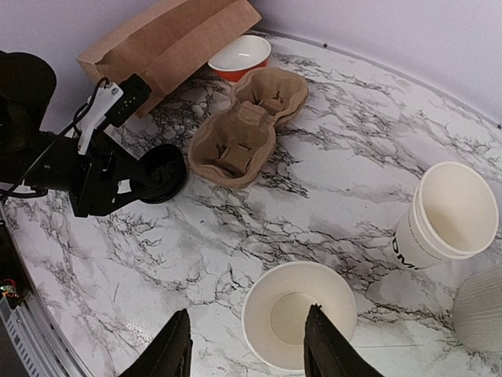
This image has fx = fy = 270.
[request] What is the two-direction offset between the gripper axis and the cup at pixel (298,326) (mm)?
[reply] 60 millimetres to the right; 174 millimetres down
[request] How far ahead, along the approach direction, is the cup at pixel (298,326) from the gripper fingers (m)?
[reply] 0.115 metres
